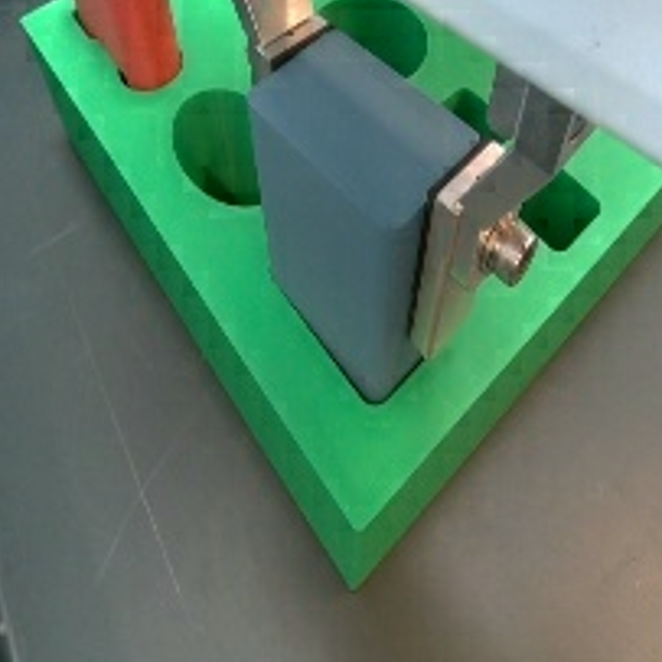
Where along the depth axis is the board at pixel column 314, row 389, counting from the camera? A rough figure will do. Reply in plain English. Around 6 in.
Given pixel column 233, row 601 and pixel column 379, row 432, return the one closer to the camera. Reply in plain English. Pixel column 379, row 432, it seems.
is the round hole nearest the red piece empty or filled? The round hole nearest the red piece is empty.
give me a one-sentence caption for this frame A robot gripper holds a blue-grey block at a slot in a green board with variously shaped holes.
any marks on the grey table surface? Yes, there are thin, light scratches on the grey surface at the lower left.
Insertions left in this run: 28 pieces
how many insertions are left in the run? There are 28 pieces left to insert in this run.
